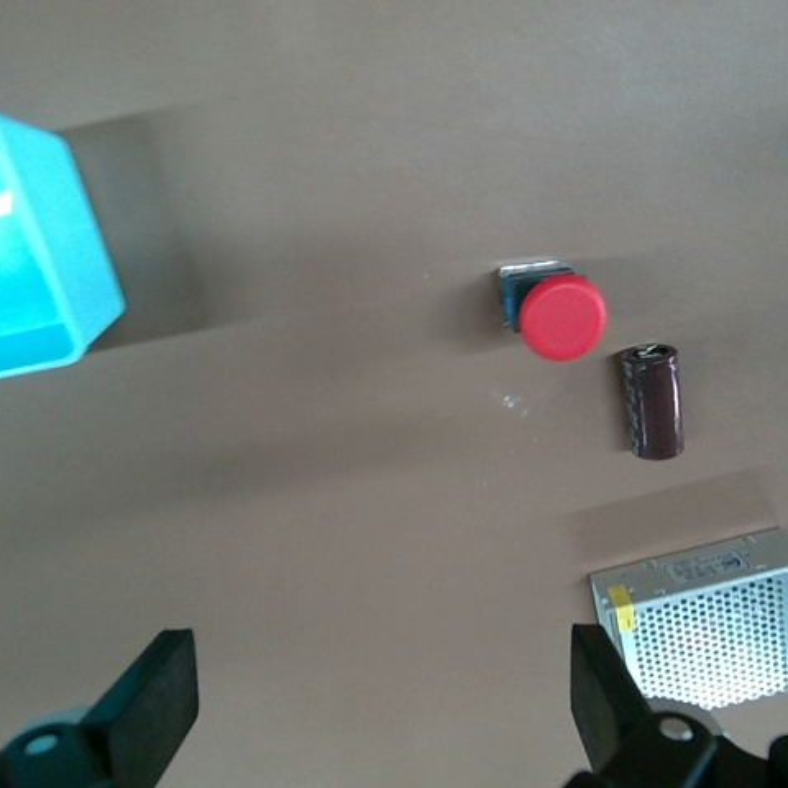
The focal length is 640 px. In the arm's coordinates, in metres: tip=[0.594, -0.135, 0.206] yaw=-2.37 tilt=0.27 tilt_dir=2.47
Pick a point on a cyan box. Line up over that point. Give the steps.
Cyan box: pixel (7, 288)
Where the gripper would land: (394, 379)
Offset right in the image: about -0.205 m
Offset up in the image: about 0.059 m
Image right, in the arm's axes = (cos(yaw), sin(yaw)) = (cos(-2.37), sin(-2.37)) = (-0.717, -0.697)
Image up, in the arm's axes = (-sin(yaw), cos(yaw)) = (0.697, -0.717)
Move = offset right * image right + offset up * image up = -0.205 * (-0.717, -0.697) + 0.059 * (0.697, -0.717) = (0.188, 0.101) m
New position = tip + move = (0.594, -0.135) + (0.188, 0.101) = (0.782, -0.034) m
Distance to move = sqrt(0.188^2 + 0.101^2) = 0.213 m
Lined up before moving (within 0.02 m)? 0.213 >= 0.02, so no
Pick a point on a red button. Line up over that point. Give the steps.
Red button: pixel (562, 311)
Where the gripper would land: (394, 379)
Offset right in the image: about 0.076 m
Offset up in the image: about 0.055 m
Image right, in the arm's axes = (cos(yaw), sin(yaw)) = (cos(-2.37), sin(-2.37)) = (-0.717, -0.697)
Image up, in the arm's axes = (-sin(yaw), cos(yaw)) = (0.697, -0.717)
Move = offset right * image right + offset up * image up = 0.076 * (-0.717, -0.697) + 0.055 * (0.697, -0.717) = (-0.016, -0.092) m
New position = tip + move = (0.594, -0.135) + (-0.016, -0.092) = (0.578, -0.227) m
Distance to move = sqrt((-0.016)^2 + (-0.092)^2) = 0.093 m
Lined up before moving (within 0.02 m)? 0.093 >= 0.02, so no
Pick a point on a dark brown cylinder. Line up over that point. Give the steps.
Dark brown cylinder: pixel (649, 365)
Where the gripper would land: (394, 379)
Offset right in the image: about 0.139 m
Offset up in the image: about 0.011 m
Image right, in the arm's axes = (cos(yaw), sin(yaw)) = (cos(-2.37), sin(-2.37)) = (-0.717, -0.697)
Image up, in the arm's axes = (-sin(yaw), cos(yaw)) = (0.697, -0.717)
Move = offset right * image right + offset up * image up = 0.139 * (-0.717, -0.697) + 0.011 * (0.697, -0.717) = (-0.092, -0.105) m
New position = tip + move = (0.594, -0.135) + (-0.092, -0.105) = (0.502, -0.240) m
Distance to move = sqrt((-0.092)^2 + (-0.105)^2) = 0.140 m
Lined up before moving (within 0.02 m)? 0.140 >= 0.02, so no
